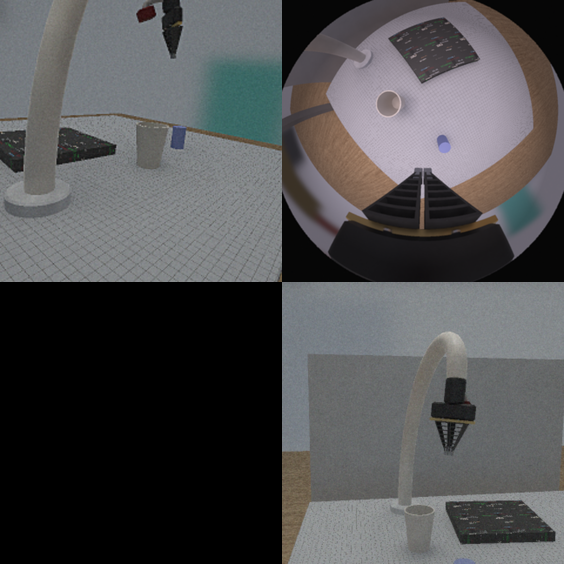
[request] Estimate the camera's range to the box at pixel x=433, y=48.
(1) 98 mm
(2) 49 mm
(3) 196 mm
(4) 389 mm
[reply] 3
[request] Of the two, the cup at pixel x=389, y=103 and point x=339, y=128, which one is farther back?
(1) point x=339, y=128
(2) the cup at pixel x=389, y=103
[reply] 1
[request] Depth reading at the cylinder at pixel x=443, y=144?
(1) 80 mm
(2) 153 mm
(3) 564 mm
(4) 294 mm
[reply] 4
